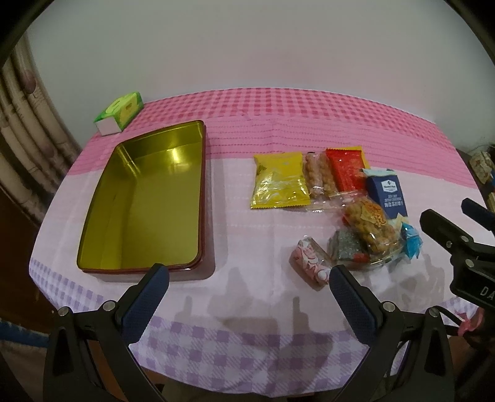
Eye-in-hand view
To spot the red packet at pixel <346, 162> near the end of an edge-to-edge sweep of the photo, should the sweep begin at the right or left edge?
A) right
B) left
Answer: B) left
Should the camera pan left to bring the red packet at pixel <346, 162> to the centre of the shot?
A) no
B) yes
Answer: A) no
